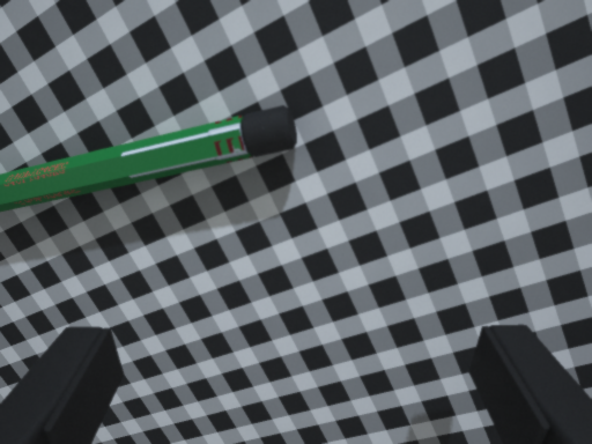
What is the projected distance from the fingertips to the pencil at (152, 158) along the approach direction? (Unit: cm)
About 2.7 cm
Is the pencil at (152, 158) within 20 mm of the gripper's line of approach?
No
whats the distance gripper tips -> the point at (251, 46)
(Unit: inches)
About 2.8 in
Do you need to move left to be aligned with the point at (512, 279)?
No
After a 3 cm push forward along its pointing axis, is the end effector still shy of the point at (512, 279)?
No
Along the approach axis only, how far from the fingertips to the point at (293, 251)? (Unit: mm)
About 28 mm
